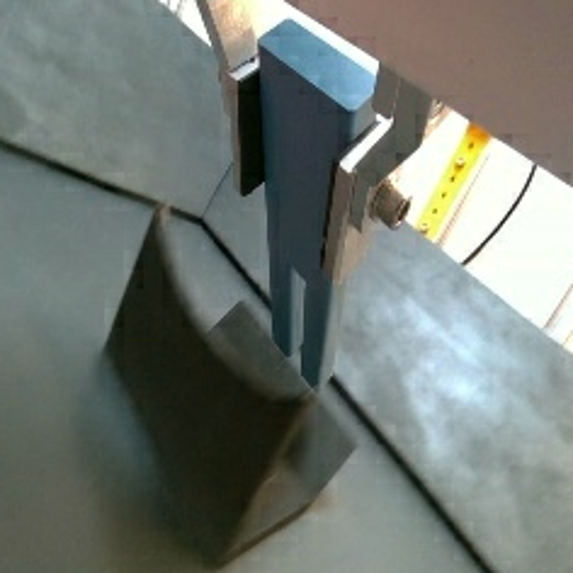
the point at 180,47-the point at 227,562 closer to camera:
point at 227,562
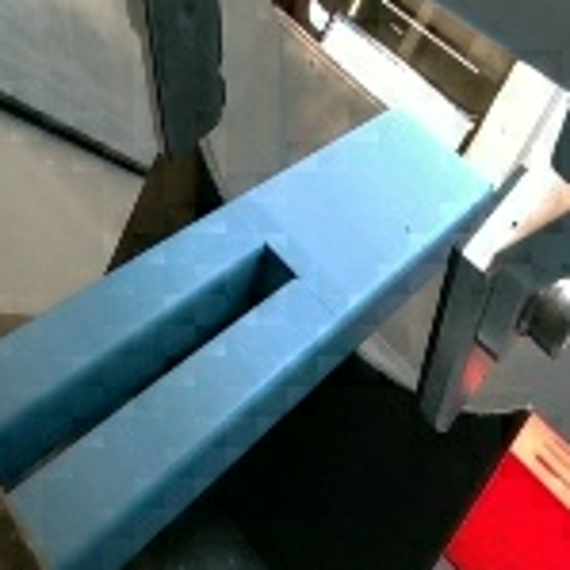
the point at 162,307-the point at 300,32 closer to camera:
point at 162,307
